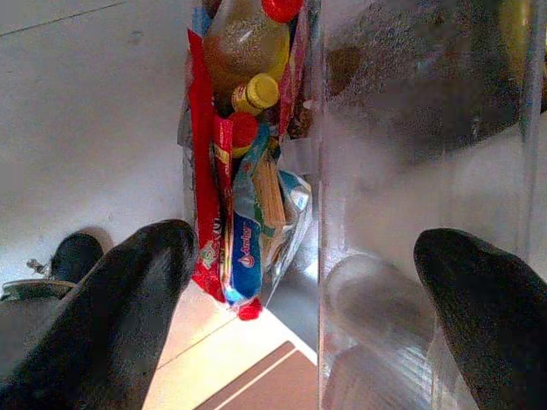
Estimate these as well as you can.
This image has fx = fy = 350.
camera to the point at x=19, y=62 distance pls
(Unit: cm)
51.2 centimeters
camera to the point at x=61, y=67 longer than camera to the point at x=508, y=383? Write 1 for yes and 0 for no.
1
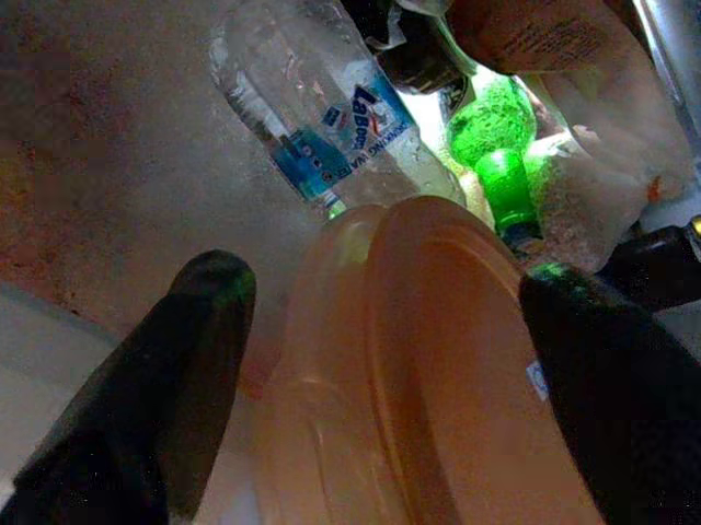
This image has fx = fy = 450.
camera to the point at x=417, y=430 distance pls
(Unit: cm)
8.8 centimeters
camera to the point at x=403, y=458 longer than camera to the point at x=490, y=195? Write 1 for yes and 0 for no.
0
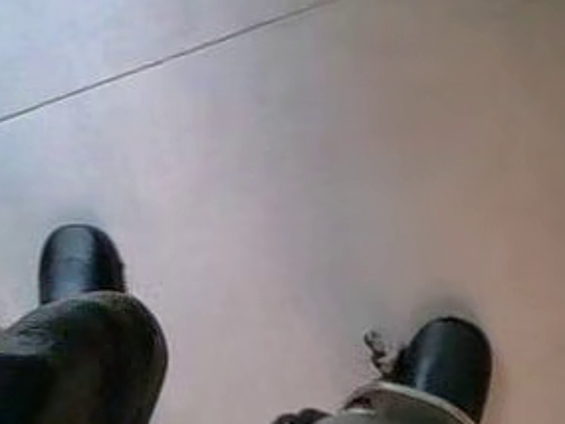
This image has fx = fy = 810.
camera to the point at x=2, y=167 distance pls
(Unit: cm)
69.1 centimeters
